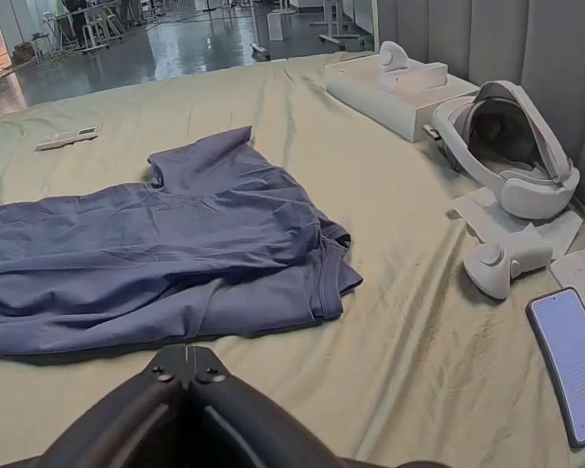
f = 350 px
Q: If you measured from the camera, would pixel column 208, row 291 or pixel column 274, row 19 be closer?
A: pixel column 208, row 291
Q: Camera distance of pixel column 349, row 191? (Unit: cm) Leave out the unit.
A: 47.9
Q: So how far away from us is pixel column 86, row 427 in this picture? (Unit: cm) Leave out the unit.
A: 5.9
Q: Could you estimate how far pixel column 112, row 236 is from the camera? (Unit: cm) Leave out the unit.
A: 39.9
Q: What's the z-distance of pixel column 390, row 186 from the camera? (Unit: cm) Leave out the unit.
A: 48.7
